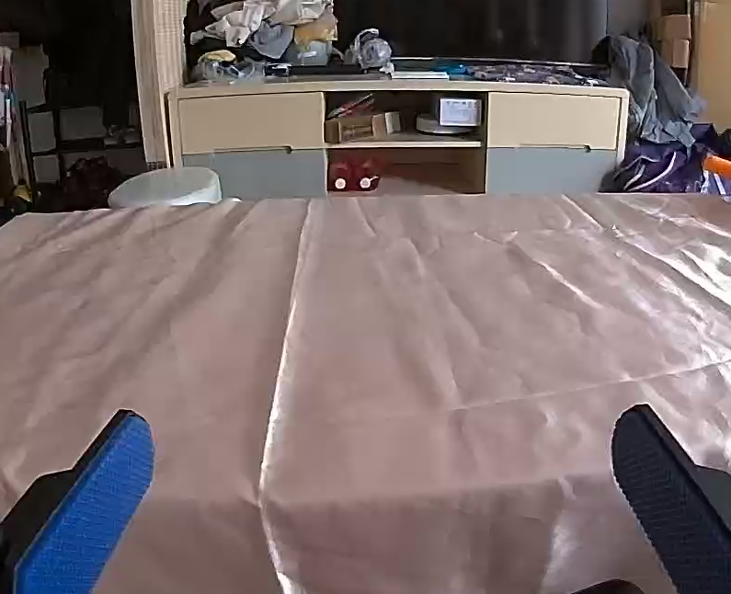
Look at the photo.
In this picture, how far from the camera is the pink tablecloth located at column 432, row 325?
[A] 24.7 cm
[B] 43.8 cm
Answer:
B
As seen in the photo, which lies farther from the camera: the table located at column 478, row 325 or pixel column 534, row 520?
[A] the table located at column 478, row 325
[B] pixel column 534, row 520
Answer:
A
Measure how much further back pixel column 352, row 119 is relative to pixel column 54, row 561.
[A] 366.3 cm
[B] 77.0 cm
[C] 167.9 cm
Answer:
C
Is pixel column 414, row 85 in excess of 300 cm from the lens?
[A] Yes
[B] No
Answer:
B
Pixel column 78, row 273 or pixel column 578, row 431, farther from camera?
[A] pixel column 78, row 273
[B] pixel column 578, row 431
Answer:
A
